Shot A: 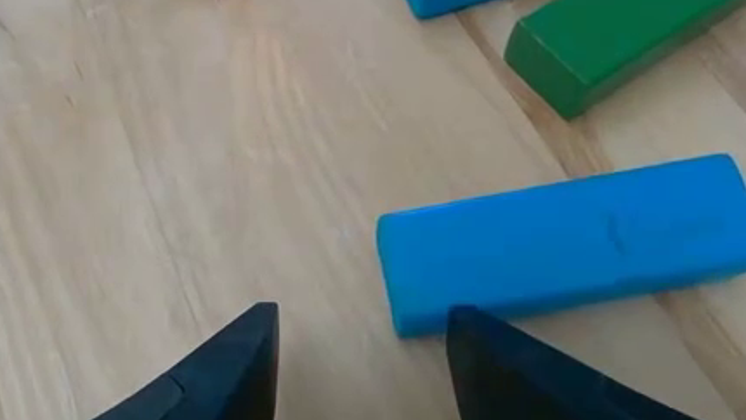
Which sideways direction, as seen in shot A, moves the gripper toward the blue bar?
right
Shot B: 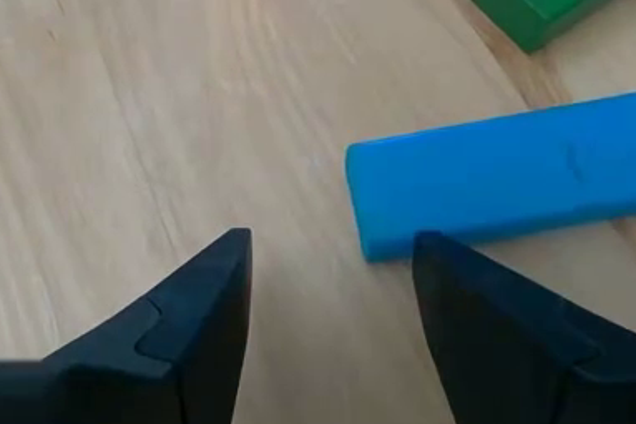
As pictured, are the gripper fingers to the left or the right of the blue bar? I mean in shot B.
left
